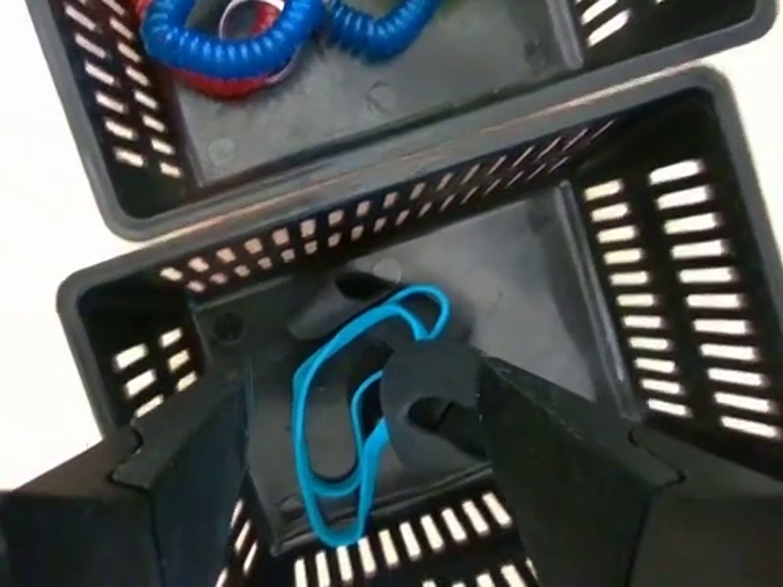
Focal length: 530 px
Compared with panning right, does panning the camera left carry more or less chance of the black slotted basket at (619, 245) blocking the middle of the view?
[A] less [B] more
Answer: A
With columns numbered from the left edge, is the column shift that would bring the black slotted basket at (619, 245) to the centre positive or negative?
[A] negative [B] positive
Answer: A
